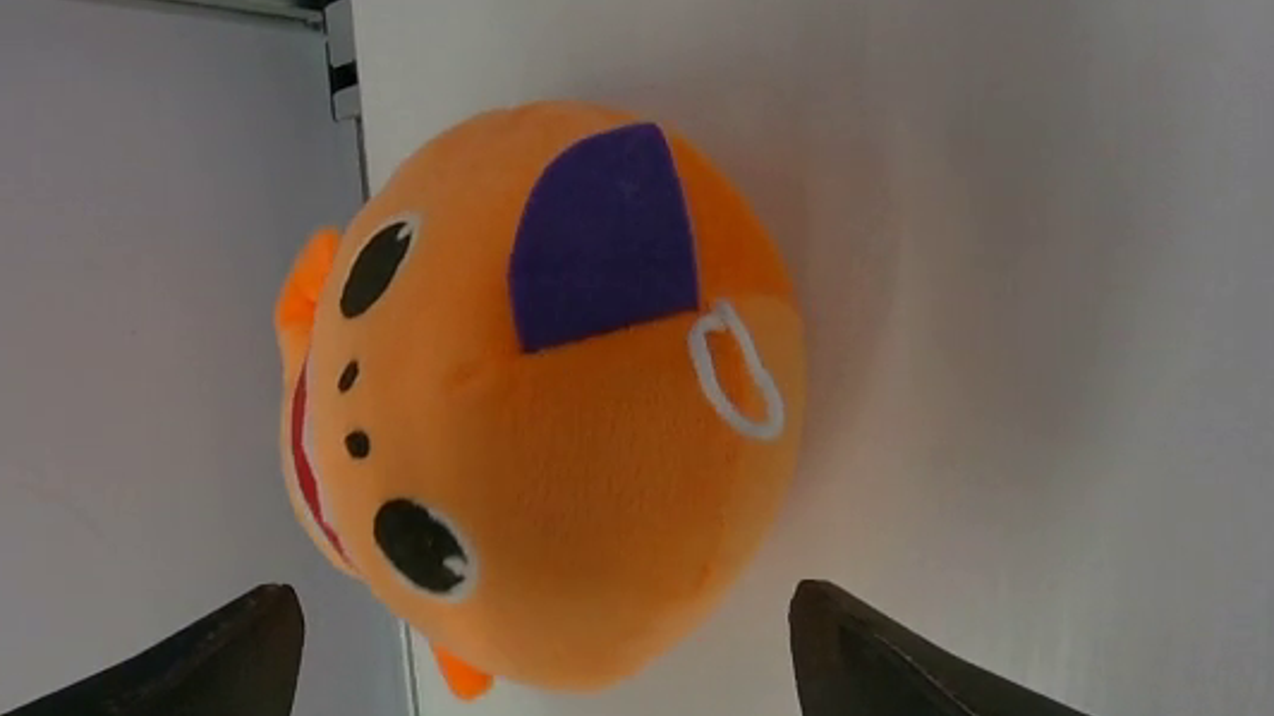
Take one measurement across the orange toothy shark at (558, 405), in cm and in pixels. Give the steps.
Real size ≈ 9.3 cm
Edge pixels: (381, 192), (717, 597)
Size in the image = √((717 - 381)² + (597 - 192)²) = 526 px
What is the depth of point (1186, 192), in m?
0.15
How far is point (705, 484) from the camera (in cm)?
14.0
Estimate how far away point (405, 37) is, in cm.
27.7
